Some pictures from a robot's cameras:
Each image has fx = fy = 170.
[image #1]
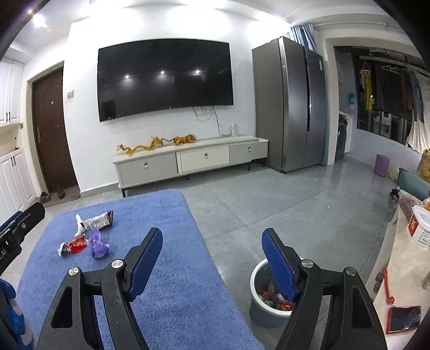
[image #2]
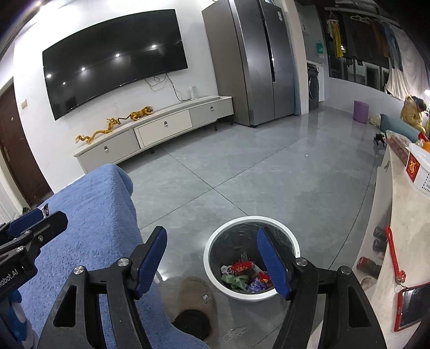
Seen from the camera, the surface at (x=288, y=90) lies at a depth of 181 centimeters.
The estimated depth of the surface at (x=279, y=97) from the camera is 177 centimeters.
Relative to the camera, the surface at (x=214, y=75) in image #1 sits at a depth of 162 centimeters.
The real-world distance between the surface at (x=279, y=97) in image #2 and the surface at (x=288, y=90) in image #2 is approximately 26 centimeters.
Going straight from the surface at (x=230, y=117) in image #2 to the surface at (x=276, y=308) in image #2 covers 207 centimeters.
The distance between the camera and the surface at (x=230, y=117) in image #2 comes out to 202 centimeters.
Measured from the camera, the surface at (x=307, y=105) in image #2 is 209 centimeters away.
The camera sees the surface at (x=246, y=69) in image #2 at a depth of 138 centimeters.
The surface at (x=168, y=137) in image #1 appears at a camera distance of 177 centimeters.
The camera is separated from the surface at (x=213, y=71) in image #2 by 177 centimeters.
